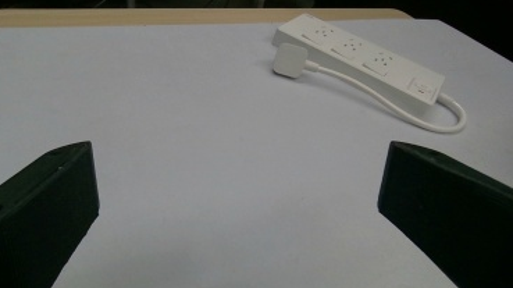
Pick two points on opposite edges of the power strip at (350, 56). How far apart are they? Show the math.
Physical span ≈ 21.3 cm
Opposite edges: (282, 25), (437, 96)
Span in pixels = sqrt((437 - 282)^2 + (96 - 25)^2) = 170 px
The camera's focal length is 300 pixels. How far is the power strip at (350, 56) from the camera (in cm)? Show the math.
Distance = focal length * physical span / span in pixels = 300 * 21.3 / 170 = 37.6 cm
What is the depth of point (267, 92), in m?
0.346
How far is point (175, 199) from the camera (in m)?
0.231
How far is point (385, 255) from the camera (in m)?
0.227
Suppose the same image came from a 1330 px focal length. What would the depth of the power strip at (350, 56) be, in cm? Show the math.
Distance = focal length * physical span / span in pixels = 1330 * 21.3 / 170 = 166.6 cm
